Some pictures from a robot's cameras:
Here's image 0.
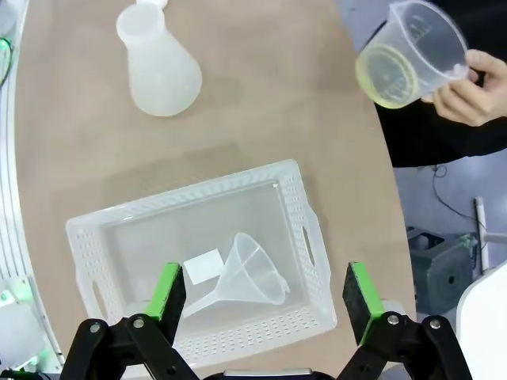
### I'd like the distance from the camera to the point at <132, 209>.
From the viewpoint of this photo, the point at <132, 209> is 0.323 meters away.

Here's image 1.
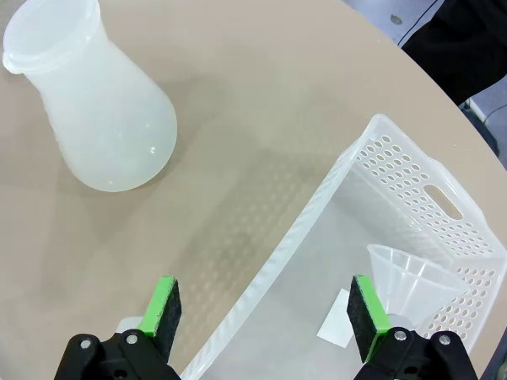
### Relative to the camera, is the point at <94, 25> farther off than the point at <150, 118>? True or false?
false

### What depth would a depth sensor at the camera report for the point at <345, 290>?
The point at <345, 290> sits 0.271 meters from the camera.

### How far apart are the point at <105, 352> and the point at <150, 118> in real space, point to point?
Measured point to point, the point at <105, 352> and the point at <150, 118> are 0.156 meters apart.

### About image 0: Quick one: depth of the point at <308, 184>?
The photo places the point at <308, 184> at a depth of 0.404 meters.

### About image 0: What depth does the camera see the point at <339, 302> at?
The distance from the camera to the point at <339, 302> comes out to 0.400 meters.

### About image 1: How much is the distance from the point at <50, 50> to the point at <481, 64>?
The straight-line distance between the point at <50, 50> and the point at <481, 64> is 0.912 meters.

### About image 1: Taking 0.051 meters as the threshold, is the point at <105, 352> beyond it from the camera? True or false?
true

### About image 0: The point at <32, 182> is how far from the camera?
From the lens, the point at <32, 182> is about 0.359 meters away.

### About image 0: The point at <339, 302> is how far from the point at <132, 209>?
The actual distance between the point at <132, 209> and the point at <339, 302> is close to 0.319 meters.

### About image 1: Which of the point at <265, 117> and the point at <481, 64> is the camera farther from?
As for the point at <265, 117> and the point at <481, 64>, the farther away is the point at <481, 64>.

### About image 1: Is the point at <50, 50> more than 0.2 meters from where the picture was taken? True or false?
false

